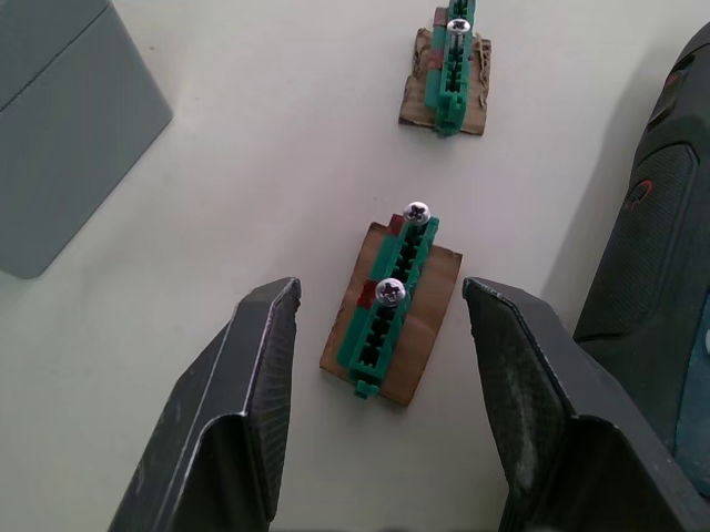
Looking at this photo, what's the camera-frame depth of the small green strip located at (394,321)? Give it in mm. About 101 millimetres
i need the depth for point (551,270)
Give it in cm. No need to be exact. About 11 centimetres
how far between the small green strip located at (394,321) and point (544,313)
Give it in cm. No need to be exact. About 4 centimetres
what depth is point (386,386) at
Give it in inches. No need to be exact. About 4 inches
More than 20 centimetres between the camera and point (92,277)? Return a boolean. False
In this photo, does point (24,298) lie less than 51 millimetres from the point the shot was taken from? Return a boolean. False
